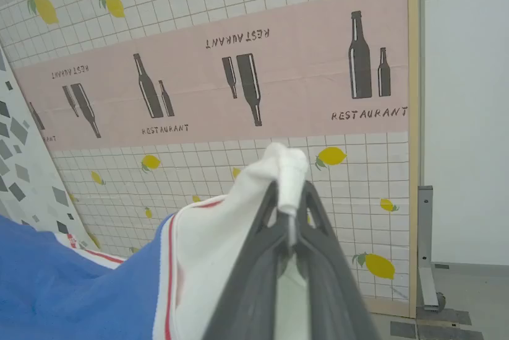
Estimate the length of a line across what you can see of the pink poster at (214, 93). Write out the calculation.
Real span ~ 30.3 cm
Endpoints: (210, 23), (217, 140)
Apparent span = sqrt((217 - 210)**2 + (140 - 23)**2) = 117 px
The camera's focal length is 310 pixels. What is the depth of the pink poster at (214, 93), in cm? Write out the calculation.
Depth = focal length * real span / apparent span = 310 * 30.3 / 117 = 80.3 cm
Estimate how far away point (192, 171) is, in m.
0.953
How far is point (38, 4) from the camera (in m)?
0.863
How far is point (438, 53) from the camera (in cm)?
79.0
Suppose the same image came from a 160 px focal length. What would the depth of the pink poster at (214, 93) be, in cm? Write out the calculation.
Depth = focal length * real span / apparent span = 160 * 30.3 / 117 = 41.4 cm
